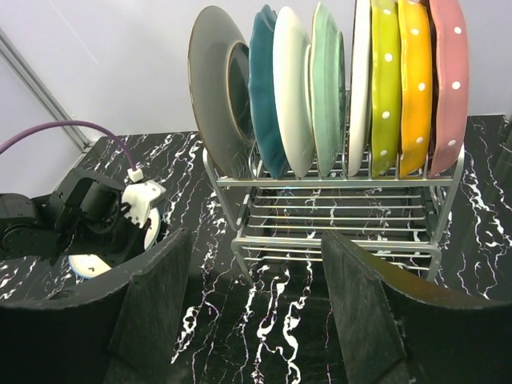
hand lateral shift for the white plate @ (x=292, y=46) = right 36 millimeters
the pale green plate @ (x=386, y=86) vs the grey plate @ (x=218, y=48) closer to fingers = the pale green plate
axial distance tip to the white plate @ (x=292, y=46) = 236 millimeters
